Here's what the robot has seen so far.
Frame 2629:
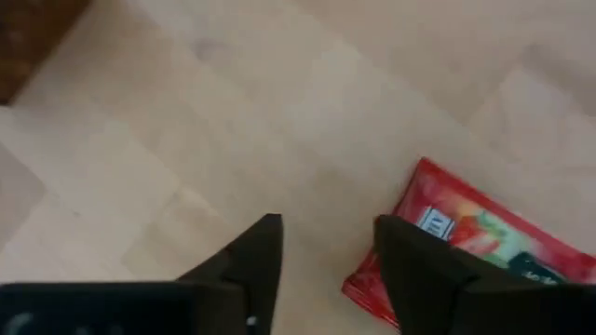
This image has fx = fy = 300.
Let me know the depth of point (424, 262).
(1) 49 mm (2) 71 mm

(2)

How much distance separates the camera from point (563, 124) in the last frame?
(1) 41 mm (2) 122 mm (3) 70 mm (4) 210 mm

(2)

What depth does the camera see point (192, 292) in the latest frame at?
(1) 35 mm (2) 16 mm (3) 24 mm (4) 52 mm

(1)

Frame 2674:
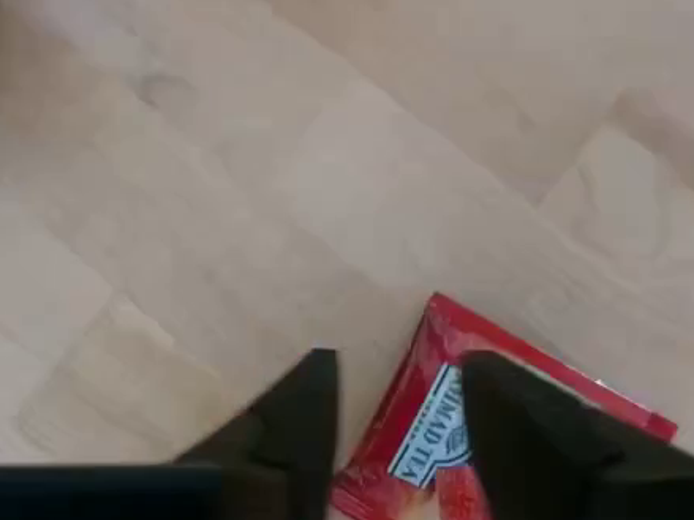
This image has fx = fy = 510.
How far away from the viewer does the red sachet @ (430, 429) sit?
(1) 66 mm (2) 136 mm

(2)

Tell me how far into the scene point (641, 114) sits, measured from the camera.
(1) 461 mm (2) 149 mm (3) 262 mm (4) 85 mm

(2)

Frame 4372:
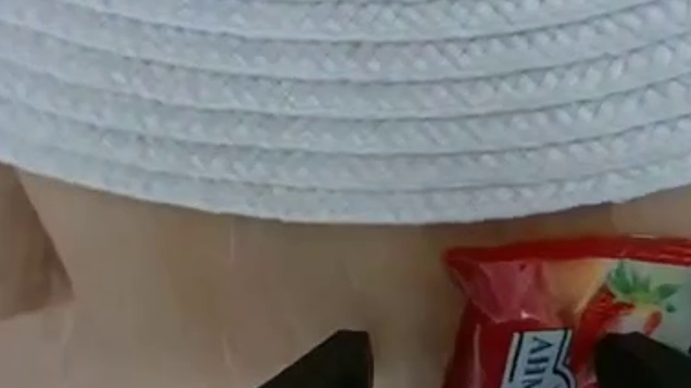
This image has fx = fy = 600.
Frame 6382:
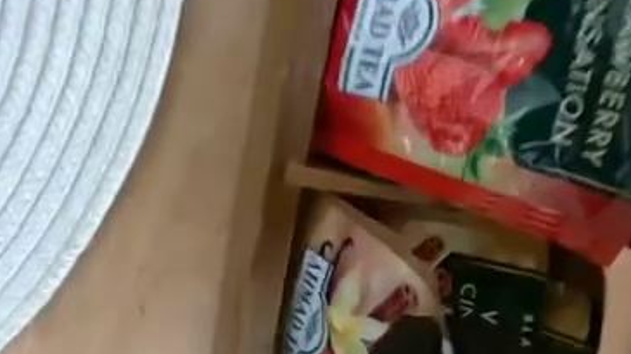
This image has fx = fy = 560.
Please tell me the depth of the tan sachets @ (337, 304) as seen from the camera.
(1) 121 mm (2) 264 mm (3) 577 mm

(1)

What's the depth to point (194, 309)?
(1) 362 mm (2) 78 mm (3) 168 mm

(3)

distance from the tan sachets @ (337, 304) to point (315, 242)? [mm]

15 mm

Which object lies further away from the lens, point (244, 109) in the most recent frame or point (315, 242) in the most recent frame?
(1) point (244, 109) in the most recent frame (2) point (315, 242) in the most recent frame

(1)

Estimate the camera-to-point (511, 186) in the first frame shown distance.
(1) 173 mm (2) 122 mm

(2)

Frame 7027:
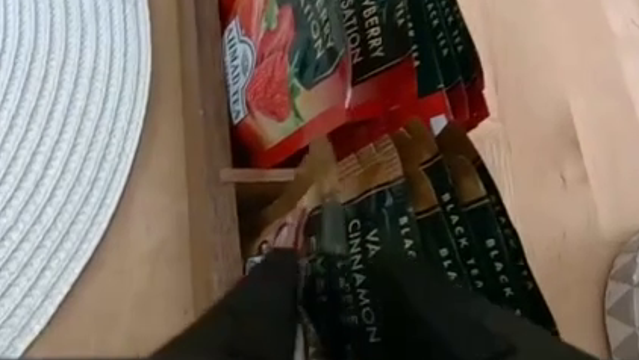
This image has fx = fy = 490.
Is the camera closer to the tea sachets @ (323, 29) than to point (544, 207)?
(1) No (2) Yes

(2)

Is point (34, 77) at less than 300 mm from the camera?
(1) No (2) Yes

(2)

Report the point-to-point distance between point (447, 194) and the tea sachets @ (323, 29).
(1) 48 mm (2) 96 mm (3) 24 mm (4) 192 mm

(1)

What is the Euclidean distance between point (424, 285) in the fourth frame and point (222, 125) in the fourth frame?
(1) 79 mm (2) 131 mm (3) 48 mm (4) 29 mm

(1)

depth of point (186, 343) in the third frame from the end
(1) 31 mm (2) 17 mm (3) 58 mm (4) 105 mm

(4)

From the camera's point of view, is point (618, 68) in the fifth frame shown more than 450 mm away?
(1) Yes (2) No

(2)

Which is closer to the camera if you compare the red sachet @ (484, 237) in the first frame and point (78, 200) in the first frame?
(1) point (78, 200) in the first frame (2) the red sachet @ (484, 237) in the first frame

(2)

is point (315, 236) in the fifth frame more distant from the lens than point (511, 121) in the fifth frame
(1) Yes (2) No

(2)

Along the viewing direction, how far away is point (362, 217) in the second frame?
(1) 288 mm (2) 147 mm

(2)

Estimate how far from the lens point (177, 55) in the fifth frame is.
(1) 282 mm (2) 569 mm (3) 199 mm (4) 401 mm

(3)

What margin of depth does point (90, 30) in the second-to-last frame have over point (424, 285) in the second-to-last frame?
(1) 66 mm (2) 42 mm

(2)

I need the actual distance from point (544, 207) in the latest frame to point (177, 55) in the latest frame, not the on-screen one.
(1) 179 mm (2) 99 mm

(1)

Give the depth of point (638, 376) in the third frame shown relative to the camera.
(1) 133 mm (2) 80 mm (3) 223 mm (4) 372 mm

(2)

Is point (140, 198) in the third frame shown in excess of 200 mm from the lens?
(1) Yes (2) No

(2)

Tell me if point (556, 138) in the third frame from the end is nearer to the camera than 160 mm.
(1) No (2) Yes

(2)

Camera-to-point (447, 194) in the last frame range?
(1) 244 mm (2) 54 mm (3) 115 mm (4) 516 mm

(3)

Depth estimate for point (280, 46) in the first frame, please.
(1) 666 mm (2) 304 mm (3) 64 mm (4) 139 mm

(4)

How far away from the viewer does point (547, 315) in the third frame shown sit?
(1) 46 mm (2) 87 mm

(2)

